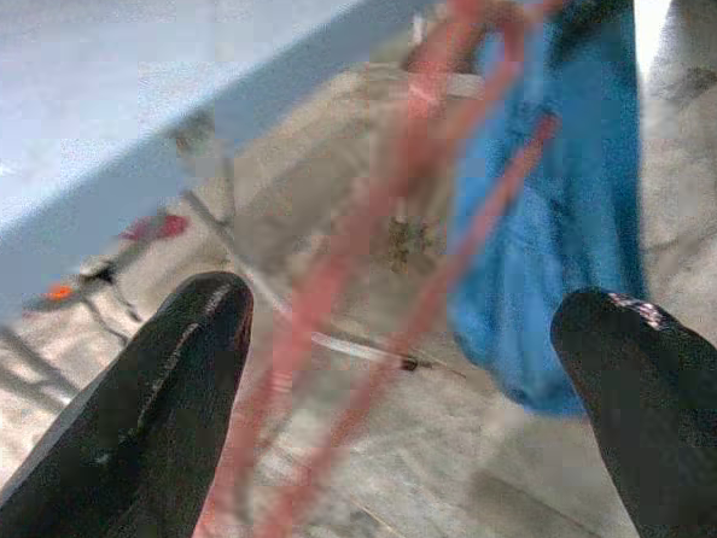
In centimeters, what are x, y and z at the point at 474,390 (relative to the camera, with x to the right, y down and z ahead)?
(22.7, 23.5, 94.6)

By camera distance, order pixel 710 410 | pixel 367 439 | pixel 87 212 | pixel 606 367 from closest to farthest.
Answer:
pixel 710 410 < pixel 606 367 < pixel 87 212 < pixel 367 439

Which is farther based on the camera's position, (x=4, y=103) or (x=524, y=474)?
(x=524, y=474)

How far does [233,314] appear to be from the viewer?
0.293ft

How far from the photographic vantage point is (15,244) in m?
0.25

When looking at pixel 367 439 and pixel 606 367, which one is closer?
pixel 606 367

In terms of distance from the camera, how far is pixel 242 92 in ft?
1.05

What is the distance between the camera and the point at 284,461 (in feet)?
3.03

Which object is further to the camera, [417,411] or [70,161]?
[417,411]

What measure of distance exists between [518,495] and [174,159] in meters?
0.77

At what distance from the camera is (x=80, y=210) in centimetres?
26.6

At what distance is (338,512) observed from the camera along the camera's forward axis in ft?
2.77

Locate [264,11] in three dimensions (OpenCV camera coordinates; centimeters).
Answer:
(-7.6, -21.2, 40.8)

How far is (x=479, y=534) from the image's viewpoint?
778 millimetres

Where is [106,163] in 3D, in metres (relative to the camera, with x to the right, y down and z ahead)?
(-0.136, -0.057, 0.272)

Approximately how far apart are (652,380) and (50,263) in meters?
0.28

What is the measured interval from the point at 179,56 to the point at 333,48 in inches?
4.55

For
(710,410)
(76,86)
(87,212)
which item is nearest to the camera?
(710,410)

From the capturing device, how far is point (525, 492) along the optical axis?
807 mm

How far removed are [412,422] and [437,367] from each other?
0.13 metres

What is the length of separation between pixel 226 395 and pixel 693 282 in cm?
118.3

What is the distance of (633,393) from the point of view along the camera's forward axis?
0.07 metres

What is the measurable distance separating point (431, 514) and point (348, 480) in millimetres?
157
